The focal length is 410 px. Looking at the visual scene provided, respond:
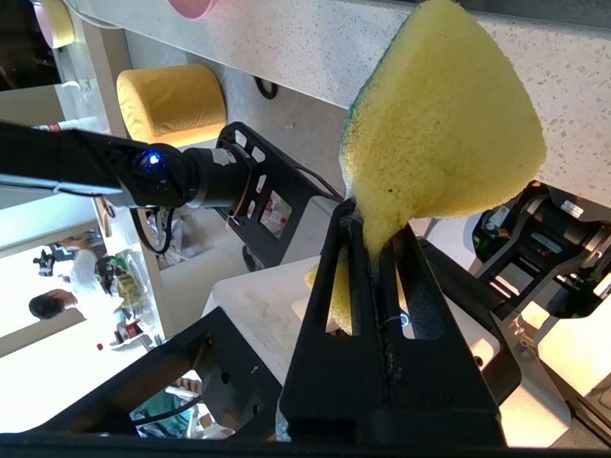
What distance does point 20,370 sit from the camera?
325.2cm

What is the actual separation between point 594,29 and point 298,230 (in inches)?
15.37

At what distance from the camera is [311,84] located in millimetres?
453

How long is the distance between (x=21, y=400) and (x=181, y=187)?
3.62m

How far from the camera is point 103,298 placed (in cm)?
184.2

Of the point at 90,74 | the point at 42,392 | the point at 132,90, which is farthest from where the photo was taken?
the point at 42,392

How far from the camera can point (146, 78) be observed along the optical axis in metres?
2.11

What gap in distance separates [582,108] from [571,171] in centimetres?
4.2

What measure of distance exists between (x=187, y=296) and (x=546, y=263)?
1.36m

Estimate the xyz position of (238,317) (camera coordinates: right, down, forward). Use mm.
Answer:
(-47, 63, 295)

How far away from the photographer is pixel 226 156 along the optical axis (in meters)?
0.60

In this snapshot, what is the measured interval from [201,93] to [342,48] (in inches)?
80.02

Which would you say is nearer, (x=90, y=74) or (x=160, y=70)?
(x=90, y=74)

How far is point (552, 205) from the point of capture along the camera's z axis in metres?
0.92

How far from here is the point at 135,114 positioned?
213.7 cm

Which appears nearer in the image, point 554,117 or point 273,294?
point 554,117

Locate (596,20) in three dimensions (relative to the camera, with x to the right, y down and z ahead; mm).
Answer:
(196, -141, 265)

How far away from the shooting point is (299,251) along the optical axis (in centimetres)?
55.9

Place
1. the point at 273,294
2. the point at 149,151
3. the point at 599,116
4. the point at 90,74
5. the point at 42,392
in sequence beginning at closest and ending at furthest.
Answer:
the point at 599,116
the point at 273,294
the point at 149,151
the point at 90,74
the point at 42,392

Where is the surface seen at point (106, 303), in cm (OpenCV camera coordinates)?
(-87.1, 32.9, 184.6)

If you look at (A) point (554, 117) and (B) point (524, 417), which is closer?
(A) point (554, 117)

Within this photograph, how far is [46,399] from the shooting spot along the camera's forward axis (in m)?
3.31

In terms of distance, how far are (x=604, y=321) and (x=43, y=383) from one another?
379.3cm
